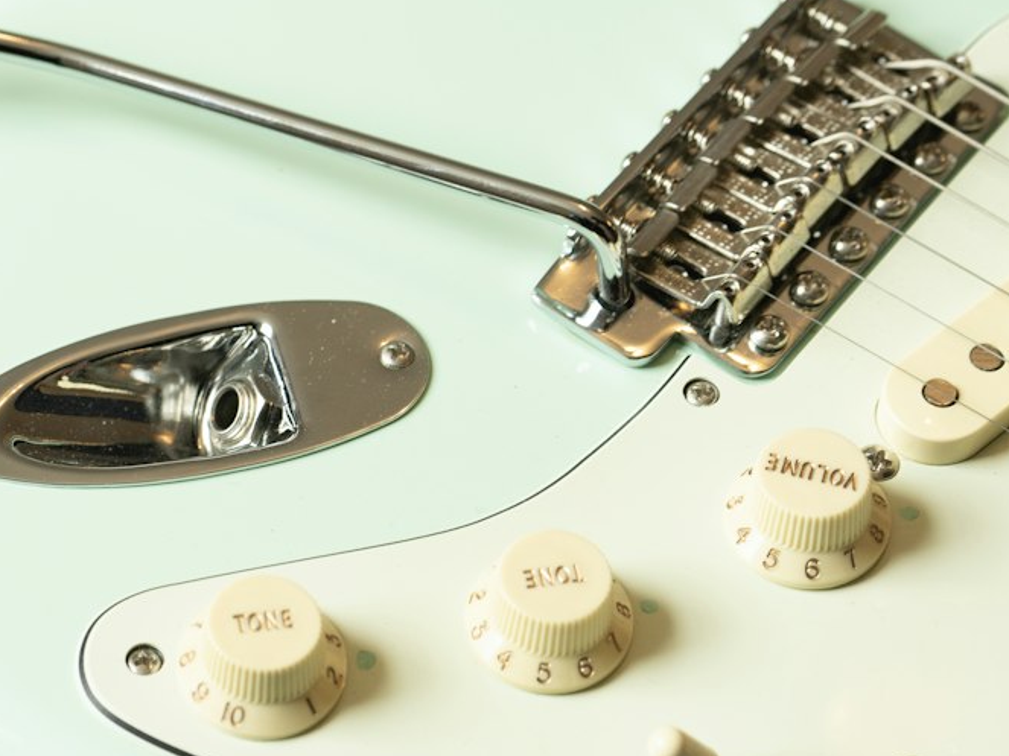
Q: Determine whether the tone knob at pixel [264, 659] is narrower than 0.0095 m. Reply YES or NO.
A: NO.
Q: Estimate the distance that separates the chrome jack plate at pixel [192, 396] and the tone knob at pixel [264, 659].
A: Around 0.066 m, point to point.
